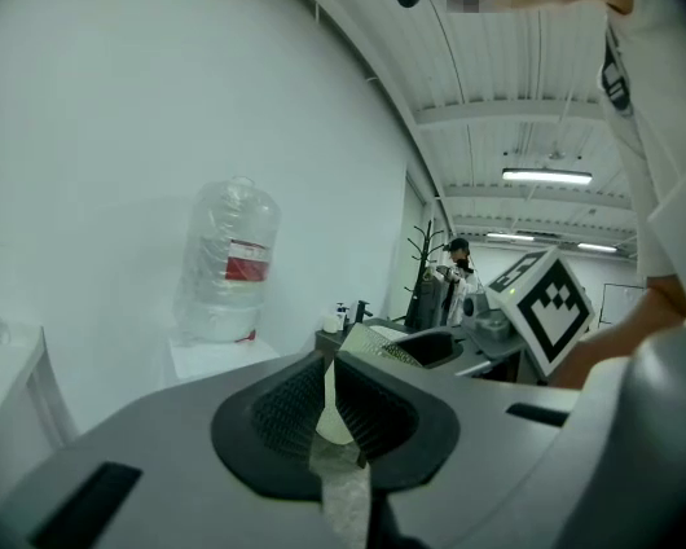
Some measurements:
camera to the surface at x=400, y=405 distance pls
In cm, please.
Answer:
6.5 centimetres
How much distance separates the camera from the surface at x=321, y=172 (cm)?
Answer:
93.8 centimetres
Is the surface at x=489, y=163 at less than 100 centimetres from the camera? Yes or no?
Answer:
no
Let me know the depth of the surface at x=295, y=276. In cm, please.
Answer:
89.6 centimetres
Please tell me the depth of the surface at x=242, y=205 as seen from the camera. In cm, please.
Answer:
43.2 centimetres
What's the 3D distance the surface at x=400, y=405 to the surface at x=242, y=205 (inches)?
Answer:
20.0 inches
